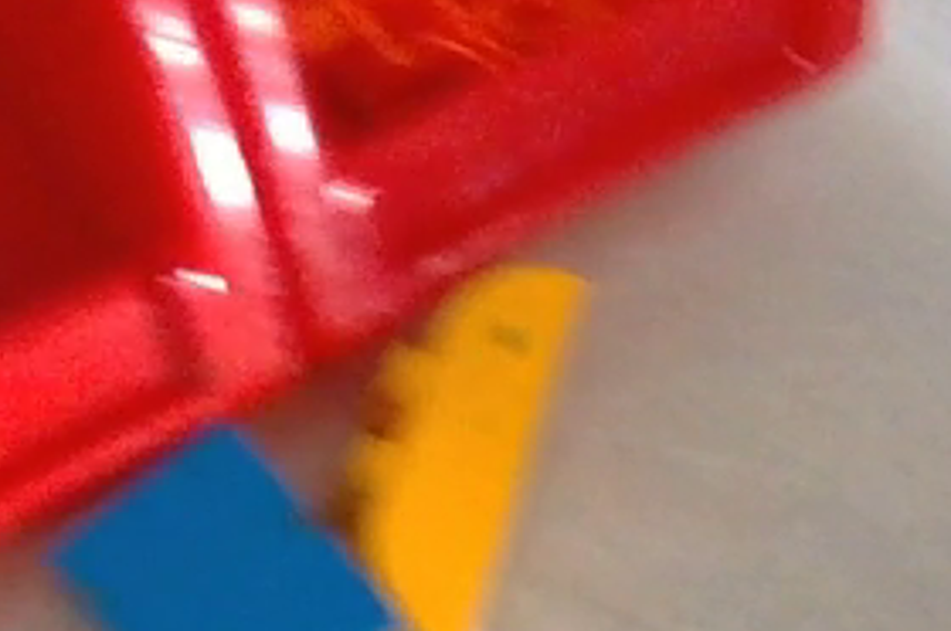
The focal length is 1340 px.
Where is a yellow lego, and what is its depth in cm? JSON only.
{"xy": [460, 446], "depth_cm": 19.7}
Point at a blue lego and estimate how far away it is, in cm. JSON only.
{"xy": [222, 598], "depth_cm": 18.3}
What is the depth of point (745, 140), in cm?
26.2
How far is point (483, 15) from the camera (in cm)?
22.2
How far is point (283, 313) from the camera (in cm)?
18.5
